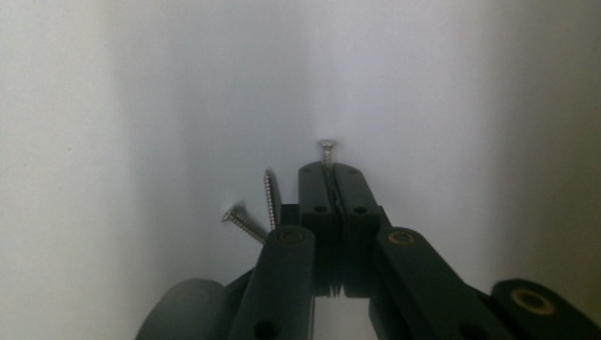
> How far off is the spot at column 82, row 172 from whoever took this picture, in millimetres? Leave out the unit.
110
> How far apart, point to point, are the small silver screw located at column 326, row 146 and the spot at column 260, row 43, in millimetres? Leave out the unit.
40
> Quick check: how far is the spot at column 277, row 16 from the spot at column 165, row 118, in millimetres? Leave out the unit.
51
